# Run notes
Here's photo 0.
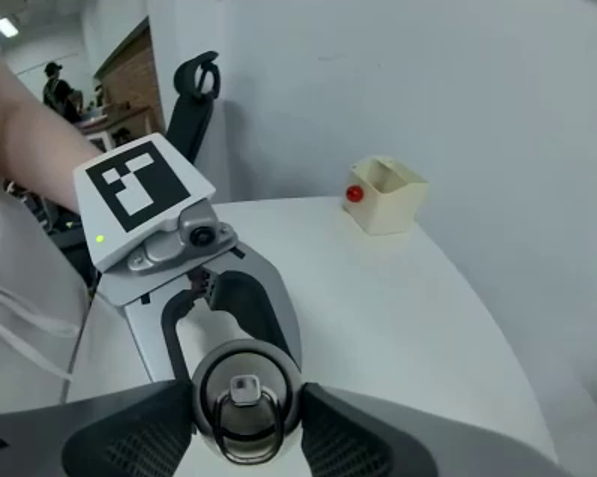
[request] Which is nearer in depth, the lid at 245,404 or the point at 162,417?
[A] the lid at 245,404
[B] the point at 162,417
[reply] B
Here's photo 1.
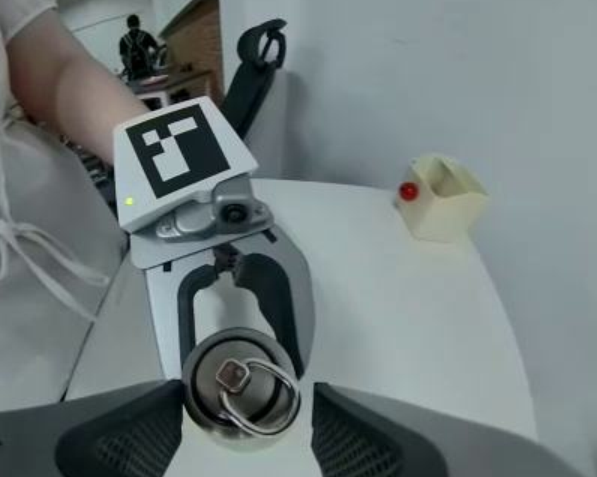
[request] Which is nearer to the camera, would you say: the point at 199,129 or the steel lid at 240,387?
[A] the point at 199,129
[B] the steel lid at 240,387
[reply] B
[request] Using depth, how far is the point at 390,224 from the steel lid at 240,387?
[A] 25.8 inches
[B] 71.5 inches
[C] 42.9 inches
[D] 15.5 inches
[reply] D
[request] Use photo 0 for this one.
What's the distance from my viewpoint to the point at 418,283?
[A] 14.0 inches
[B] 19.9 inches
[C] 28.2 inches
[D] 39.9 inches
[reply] A
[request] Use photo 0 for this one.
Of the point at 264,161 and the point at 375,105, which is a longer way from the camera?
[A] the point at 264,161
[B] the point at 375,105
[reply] A
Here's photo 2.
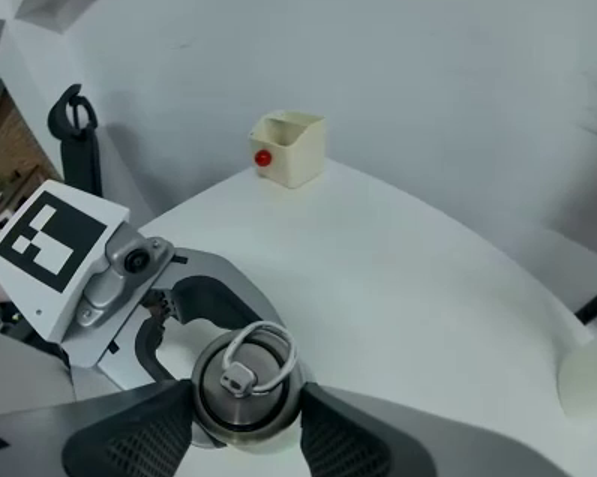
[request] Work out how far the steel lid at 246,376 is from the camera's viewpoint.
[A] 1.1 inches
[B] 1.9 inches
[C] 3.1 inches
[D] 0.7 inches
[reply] C
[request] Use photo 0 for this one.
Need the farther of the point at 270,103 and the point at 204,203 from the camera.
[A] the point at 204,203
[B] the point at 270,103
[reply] B
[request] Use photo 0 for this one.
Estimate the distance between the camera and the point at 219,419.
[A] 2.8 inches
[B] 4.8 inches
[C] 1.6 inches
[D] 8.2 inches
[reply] A
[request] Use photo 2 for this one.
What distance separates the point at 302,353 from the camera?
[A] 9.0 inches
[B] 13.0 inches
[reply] A
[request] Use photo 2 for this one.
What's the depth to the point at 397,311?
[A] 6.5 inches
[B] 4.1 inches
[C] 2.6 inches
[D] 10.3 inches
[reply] D
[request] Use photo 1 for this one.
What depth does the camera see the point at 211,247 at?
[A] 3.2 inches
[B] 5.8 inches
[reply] B
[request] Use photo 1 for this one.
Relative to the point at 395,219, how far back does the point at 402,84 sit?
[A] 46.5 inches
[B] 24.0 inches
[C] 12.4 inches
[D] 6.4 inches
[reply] D
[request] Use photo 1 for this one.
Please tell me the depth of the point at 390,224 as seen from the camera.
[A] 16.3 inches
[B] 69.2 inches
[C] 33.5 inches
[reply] A
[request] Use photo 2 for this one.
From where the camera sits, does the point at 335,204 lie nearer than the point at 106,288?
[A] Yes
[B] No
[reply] B
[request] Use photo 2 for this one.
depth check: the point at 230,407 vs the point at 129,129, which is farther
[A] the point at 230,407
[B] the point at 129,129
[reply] B
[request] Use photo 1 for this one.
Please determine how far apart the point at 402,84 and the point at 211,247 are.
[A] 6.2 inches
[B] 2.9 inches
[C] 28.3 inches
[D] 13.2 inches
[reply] C
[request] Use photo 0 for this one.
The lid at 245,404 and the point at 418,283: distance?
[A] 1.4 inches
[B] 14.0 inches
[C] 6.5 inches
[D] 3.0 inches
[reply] B
